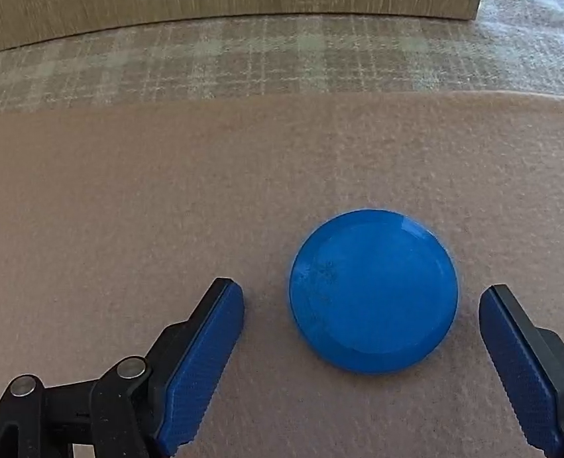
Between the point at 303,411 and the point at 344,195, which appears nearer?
the point at 303,411

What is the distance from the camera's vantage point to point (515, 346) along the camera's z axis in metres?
0.08

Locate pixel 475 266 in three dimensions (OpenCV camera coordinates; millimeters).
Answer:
(64, 14, 125)

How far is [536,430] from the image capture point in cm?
6.5

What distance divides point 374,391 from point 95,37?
20.8 centimetres

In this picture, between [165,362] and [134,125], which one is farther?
[134,125]

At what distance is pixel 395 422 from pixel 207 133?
121mm

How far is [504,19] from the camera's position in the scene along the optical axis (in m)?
0.17

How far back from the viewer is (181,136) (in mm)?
155

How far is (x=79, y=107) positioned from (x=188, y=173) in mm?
72

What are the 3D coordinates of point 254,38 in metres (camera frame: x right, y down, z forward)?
(-0.015, -0.086, 0.174)

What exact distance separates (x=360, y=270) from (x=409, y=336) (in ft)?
0.08

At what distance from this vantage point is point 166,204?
144mm

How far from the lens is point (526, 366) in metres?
0.07

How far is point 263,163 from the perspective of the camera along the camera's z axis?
0.482 feet

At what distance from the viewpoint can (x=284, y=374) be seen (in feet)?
0.39

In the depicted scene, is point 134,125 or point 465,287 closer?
point 465,287
